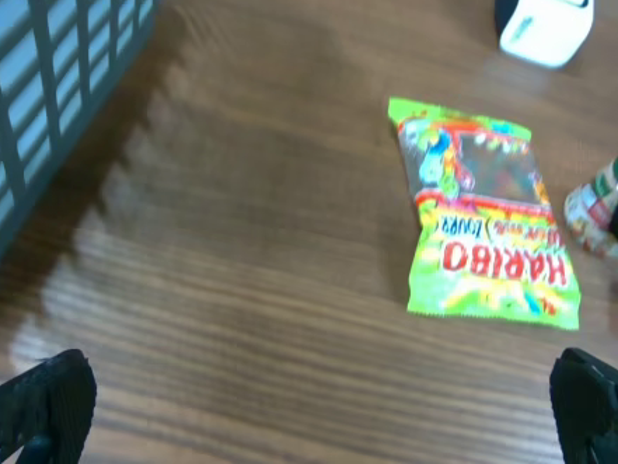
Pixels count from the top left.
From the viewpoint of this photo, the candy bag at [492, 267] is 31.7 centimeters away.
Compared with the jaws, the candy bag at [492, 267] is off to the right.
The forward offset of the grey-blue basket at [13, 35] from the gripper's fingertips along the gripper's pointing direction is 11.3 centimeters.
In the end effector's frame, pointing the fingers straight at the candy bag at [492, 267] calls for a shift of 11.5 centimeters right and 10.2 centimeters down.
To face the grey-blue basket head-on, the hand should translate 12.0 centimeters left and 5.7 centimeters up.
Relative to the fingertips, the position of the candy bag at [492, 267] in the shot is higher.
